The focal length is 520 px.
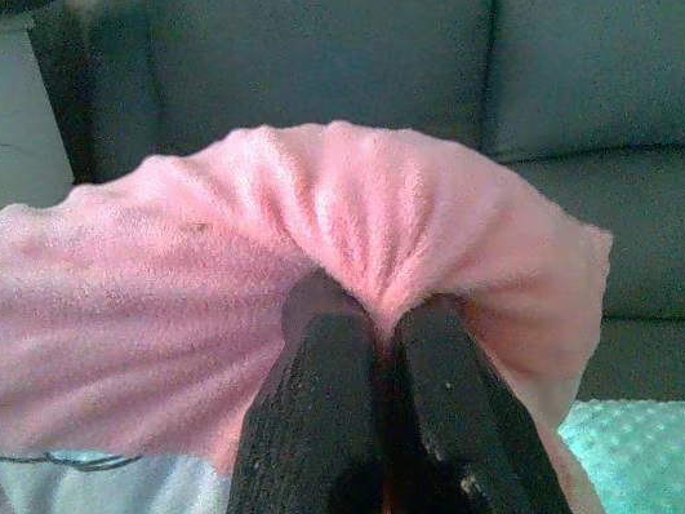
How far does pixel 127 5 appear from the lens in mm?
884

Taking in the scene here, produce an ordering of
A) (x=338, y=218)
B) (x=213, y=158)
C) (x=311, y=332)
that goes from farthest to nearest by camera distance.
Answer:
1. (x=213, y=158)
2. (x=338, y=218)
3. (x=311, y=332)

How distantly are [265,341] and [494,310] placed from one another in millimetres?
46

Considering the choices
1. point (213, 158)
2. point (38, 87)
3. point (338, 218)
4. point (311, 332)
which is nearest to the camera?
point (311, 332)

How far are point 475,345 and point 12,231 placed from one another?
0.353 ft

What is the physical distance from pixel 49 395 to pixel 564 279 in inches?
4.45

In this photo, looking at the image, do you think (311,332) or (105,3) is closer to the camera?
(311,332)

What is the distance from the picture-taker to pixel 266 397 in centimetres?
6.7

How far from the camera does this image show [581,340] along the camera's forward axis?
11.9 cm

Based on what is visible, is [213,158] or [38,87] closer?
[213,158]

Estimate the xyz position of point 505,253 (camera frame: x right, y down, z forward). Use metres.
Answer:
(0.032, -0.001, 0.103)

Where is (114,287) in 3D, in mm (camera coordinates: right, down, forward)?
(-48, 6, 110)

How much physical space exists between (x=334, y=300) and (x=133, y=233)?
0.163ft

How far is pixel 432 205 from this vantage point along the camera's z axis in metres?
0.101

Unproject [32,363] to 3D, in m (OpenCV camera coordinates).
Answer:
(-0.067, 0.023, 0.112)

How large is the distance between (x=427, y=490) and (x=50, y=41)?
103.6 cm

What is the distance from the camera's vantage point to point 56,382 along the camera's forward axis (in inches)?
4.41

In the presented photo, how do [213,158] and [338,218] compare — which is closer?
[338,218]

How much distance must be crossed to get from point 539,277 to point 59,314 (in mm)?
100

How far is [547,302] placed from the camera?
109 mm

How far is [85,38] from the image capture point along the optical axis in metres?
0.931

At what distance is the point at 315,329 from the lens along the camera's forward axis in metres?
0.078

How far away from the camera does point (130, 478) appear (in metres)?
0.113
